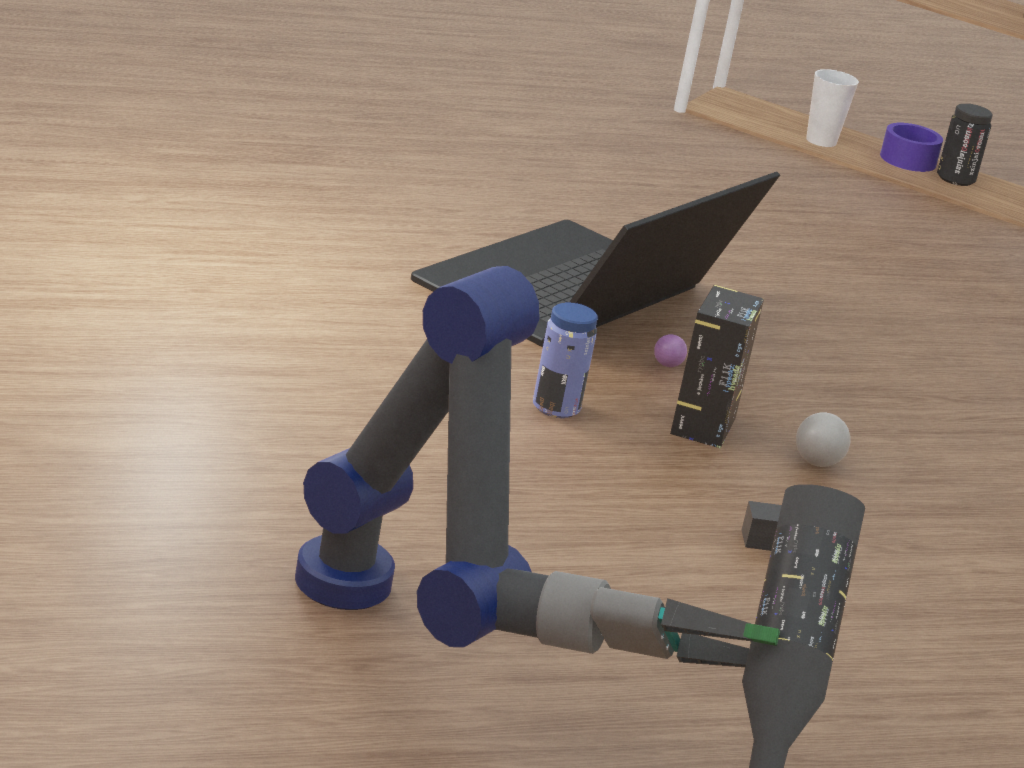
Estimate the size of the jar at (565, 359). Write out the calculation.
Actual size ~ 14.2 cm
Endpoints: (554, 417), (576, 304)
Apparent size = sqrt((576 - 554)**2 + (417 - 304)**2) = 115 px
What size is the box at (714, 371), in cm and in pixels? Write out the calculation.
Actual size ~ 19.1 cm
Endpoints: (698, 441), (734, 290)
Apparent size = sqrt((734 - 698)**2 + (441 - 290)**2) = 155 px
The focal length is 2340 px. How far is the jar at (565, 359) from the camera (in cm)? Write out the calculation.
Distance from the camera = focal length * actual size / apparent size = 2340 * 14.2 / 115 = 288.9 cm
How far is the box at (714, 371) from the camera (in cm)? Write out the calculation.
Distance from the camera = focal length * actual size / apparent size = 2340 * 19.1 / 155 = 288.3 cm
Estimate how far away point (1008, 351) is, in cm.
329.2
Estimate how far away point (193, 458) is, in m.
2.643
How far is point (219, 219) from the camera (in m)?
3.241
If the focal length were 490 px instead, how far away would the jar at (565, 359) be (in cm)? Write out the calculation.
Distance from the camera = focal length * actual size / apparent size = 490 * 14.2 / 115 = 60.5 cm
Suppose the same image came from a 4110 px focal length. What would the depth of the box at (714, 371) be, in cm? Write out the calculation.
Distance from the camera = focal length * actual size / apparent size = 4110 * 19.1 / 155 = 506.5 cm
